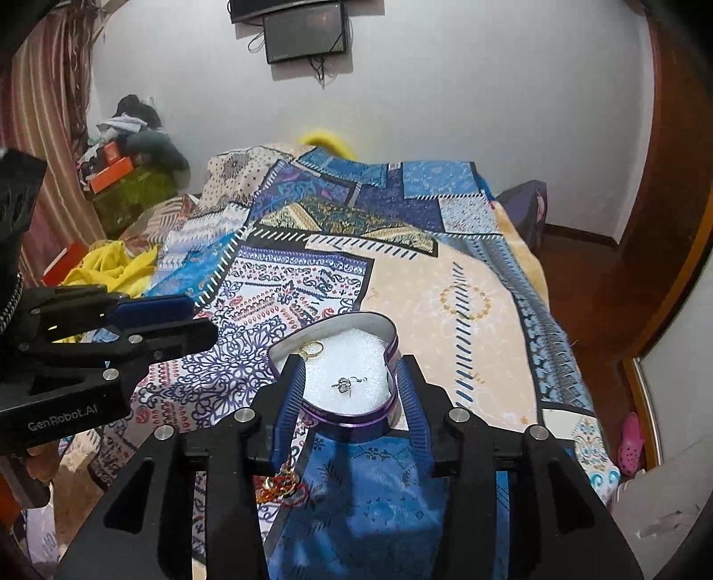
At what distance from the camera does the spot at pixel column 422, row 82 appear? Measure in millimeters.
About 985 mm
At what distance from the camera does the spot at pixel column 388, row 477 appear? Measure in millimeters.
About 141 mm
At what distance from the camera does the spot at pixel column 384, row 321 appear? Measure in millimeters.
About 217 mm
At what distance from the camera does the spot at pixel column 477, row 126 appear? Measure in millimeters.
About 1076 mm
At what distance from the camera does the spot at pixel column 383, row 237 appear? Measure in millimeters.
About 336 mm
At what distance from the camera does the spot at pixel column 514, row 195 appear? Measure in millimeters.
About 1138 mm
